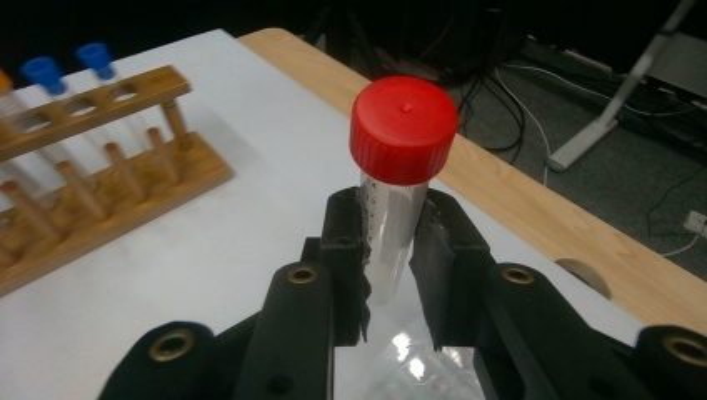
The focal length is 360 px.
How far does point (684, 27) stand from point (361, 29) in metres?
1.07

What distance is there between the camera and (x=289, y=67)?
505mm

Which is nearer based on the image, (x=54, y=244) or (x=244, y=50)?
(x=54, y=244)

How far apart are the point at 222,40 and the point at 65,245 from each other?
354 millimetres

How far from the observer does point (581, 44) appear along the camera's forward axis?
1766 millimetres

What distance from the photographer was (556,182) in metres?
1.24

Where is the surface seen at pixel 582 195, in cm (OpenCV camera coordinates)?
(76.6, -1.2, 120.1)

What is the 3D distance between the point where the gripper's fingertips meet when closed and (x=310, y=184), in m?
0.23

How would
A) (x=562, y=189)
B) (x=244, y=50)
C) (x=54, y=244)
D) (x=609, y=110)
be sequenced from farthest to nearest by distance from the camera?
(x=609, y=110), (x=562, y=189), (x=244, y=50), (x=54, y=244)

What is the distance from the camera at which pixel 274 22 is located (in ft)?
4.23

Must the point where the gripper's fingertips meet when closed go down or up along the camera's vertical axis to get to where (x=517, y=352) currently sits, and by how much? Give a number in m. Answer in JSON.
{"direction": "down", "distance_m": 0.017}

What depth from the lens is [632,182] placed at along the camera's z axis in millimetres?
1257

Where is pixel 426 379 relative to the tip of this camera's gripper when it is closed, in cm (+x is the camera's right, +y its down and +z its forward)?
(3.7, 10.6, 11.3)

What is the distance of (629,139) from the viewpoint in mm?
1418

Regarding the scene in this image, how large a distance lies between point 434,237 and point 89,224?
295 mm

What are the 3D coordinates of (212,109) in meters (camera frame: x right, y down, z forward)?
(-0.157, -0.101, 0.404)

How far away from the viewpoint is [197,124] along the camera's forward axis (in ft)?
1.26

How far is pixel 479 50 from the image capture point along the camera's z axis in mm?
1517

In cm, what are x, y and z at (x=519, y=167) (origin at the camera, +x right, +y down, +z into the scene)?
(59.0, -11.3, 128.1)

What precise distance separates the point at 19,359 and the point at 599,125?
1693mm

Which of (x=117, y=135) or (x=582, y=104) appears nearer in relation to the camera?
(x=117, y=135)

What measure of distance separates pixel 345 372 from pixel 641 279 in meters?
0.27

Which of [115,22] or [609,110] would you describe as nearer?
[115,22]

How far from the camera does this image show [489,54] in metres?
1.47

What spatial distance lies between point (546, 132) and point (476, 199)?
4.172ft

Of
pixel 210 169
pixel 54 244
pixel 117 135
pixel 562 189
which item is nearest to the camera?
pixel 54 244

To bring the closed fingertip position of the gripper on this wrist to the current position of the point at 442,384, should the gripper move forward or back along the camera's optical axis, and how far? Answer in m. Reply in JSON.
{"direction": "forward", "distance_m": 0.112}
